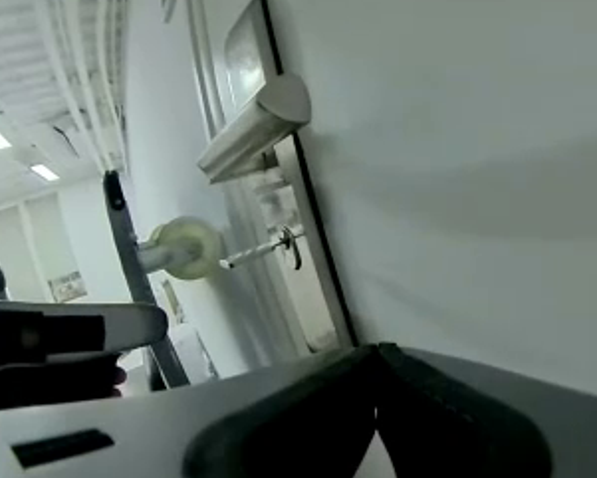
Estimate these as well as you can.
* **the spot at pixel column 381, row 215 camera distance:** 0.166 meters
* **the spot at pixel column 361, row 26 distance from viewpoint:** 0.131 meters
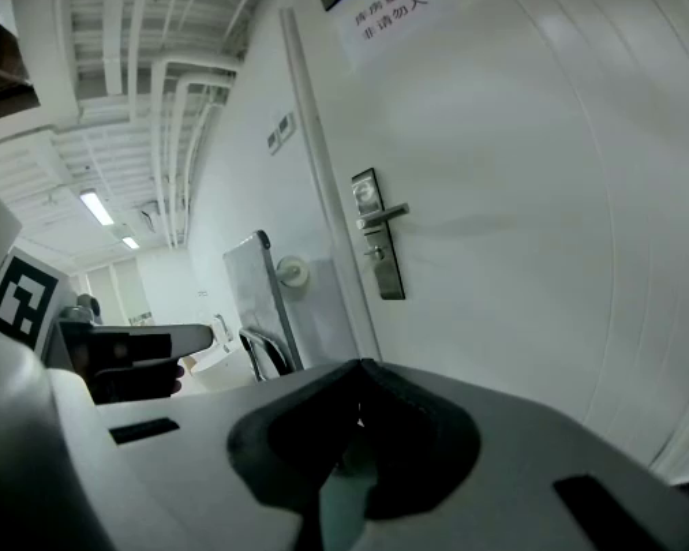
* **the spot at pixel column 306, row 156 camera distance:** 0.607 meters
* **the spot at pixel column 205, row 389 distance from viewpoint:** 1.839 meters
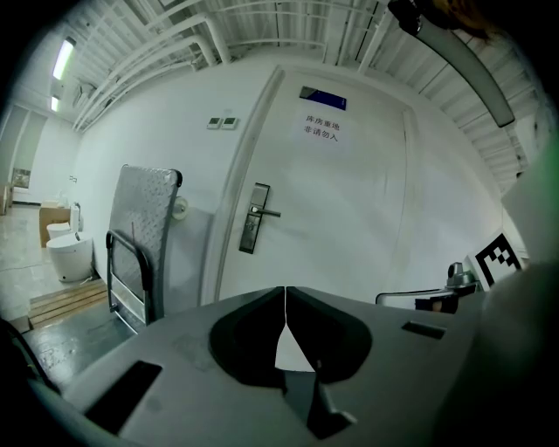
* **the spot at pixel column 334, row 245 camera distance:** 0.588 meters
* **the spot at pixel column 239, row 279 distance from viewpoint:** 0.597 meters
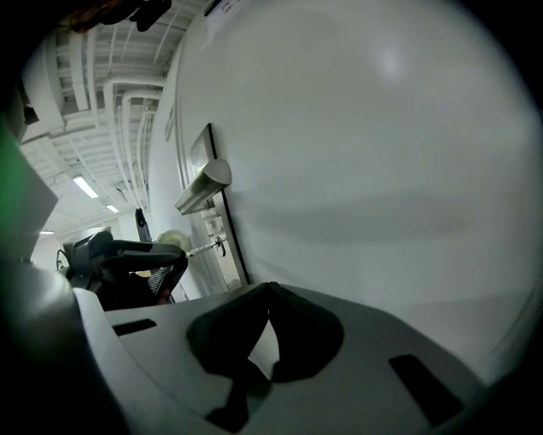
* **the spot at pixel column 318, row 235 camera distance:** 0.112 meters
* **the spot at pixel column 254, row 271 distance from viewpoint:** 0.185 meters
